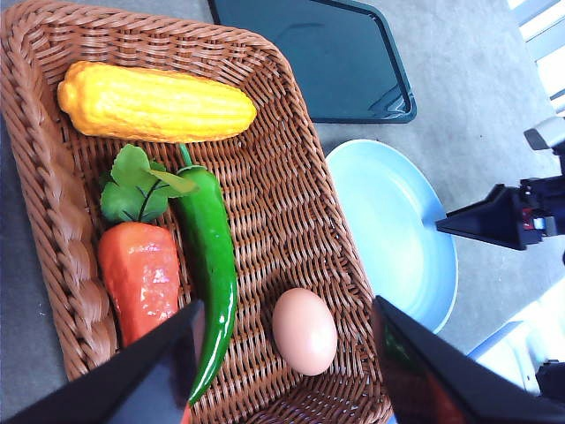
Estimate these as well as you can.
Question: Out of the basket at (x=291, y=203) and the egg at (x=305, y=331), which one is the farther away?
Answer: basket

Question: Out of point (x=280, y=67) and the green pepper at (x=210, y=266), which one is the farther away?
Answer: point (x=280, y=67)

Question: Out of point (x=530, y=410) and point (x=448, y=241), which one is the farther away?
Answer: point (x=448, y=241)

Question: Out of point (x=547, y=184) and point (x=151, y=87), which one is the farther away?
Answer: point (x=547, y=184)

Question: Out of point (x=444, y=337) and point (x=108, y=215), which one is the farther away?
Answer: point (x=444, y=337)

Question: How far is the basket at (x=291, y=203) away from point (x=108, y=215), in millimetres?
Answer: 137

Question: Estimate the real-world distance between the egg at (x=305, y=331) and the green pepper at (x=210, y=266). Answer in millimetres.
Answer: 79

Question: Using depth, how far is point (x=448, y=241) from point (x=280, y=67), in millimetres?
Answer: 278

